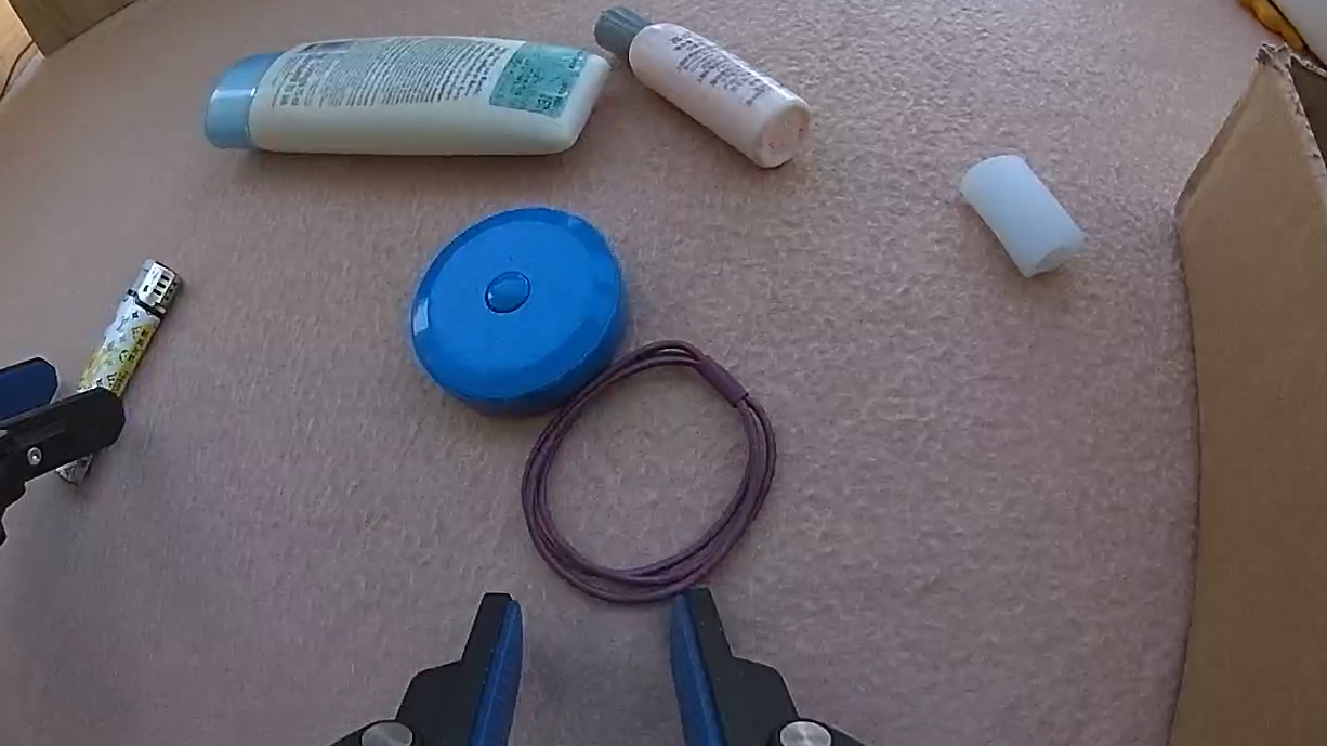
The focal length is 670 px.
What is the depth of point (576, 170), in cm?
16.9
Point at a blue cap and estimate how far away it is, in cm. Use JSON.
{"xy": [238, 103], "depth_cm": 18.4}
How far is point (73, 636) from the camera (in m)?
0.16
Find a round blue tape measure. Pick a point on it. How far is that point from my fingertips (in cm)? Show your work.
Where the fingertips would meet: at (598, 624), depth ~ 12.9 cm
Round blue tape measure: at (519, 321), depth ~ 14.1 cm
Ahead = object depth - fingertip depth = 14.1 - 12.9 = 1.2 cm
Right of the fingertips ~ -1.7 cm
Down from the fingertips ~ -6.2 cm
Straight-line distance = sqrt(ahead**2 + right**2 + down**2) = sqrt(1.2**2 + (-1.7)**2 + (-6.2)**2) = 6.5 cm
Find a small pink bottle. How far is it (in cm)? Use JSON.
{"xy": [712, 83], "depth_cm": 14.6}
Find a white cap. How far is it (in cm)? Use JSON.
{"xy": [1021, 217], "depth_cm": 12.5}
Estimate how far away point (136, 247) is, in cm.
21.7
